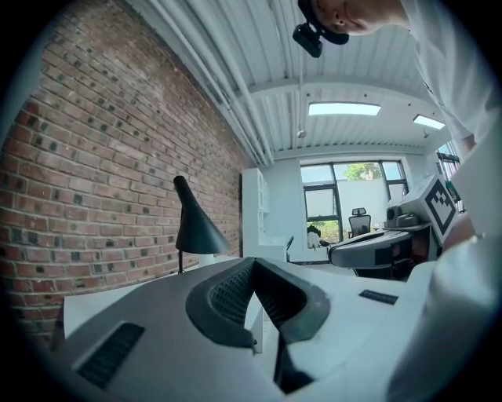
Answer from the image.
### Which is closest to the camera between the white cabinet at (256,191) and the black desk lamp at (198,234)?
the black desk lamp

